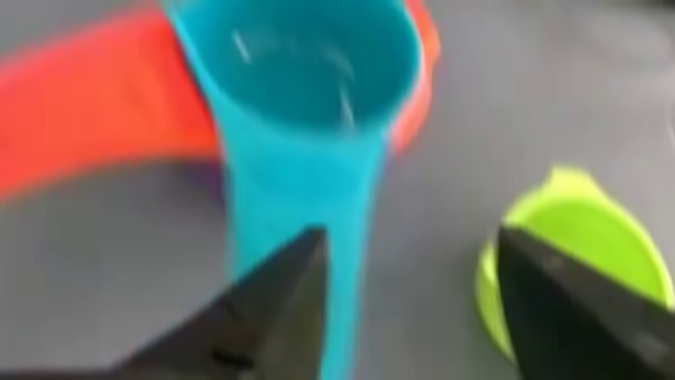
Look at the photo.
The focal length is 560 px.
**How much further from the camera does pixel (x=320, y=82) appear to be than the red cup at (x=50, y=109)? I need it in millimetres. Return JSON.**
{"value_mm": 39}

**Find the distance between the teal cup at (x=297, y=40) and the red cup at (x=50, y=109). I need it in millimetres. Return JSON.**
{"value_mm": 78}

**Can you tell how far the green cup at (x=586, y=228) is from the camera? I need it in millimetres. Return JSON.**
{"value_mm": 202}

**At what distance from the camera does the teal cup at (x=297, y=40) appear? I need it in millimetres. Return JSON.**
{"value_mm": 188}

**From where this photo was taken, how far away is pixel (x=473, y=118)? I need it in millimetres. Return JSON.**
{"value_mm": 243}

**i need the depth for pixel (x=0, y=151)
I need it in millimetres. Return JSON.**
{"value_mm": 145}

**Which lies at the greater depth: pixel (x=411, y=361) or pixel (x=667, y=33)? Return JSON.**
{"value": "pixel (x=667, y=33)"}

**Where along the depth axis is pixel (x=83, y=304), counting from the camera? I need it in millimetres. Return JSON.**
{"value_mm": 184}

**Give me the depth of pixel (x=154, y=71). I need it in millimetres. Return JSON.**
{"value_mm": 155}

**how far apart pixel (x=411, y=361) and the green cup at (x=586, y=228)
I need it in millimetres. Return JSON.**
{"value_mm": 80}

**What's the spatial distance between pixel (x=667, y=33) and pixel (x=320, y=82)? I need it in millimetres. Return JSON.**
{"value_mm": 219}

